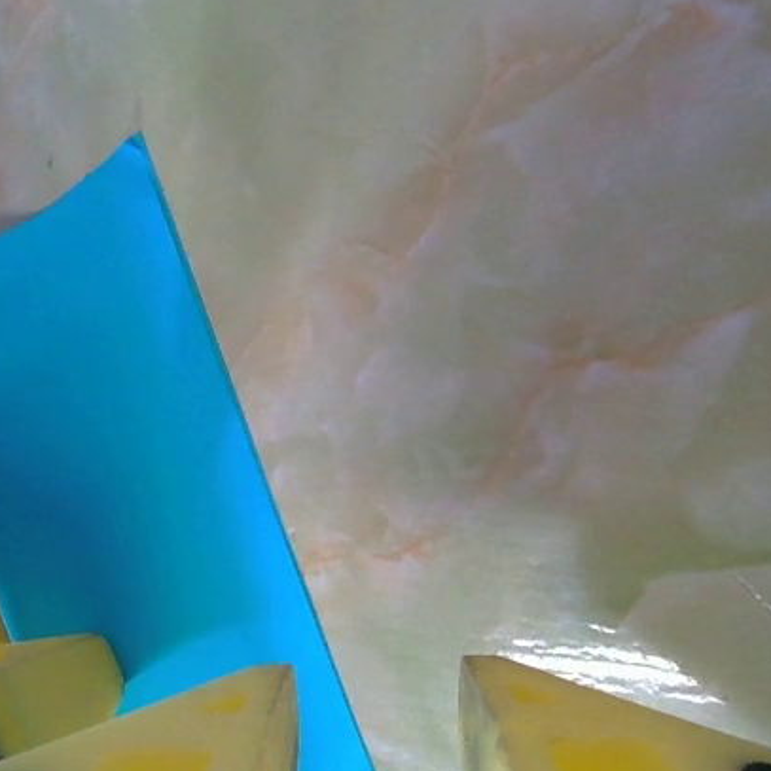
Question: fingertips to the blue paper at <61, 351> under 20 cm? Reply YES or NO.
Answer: YES

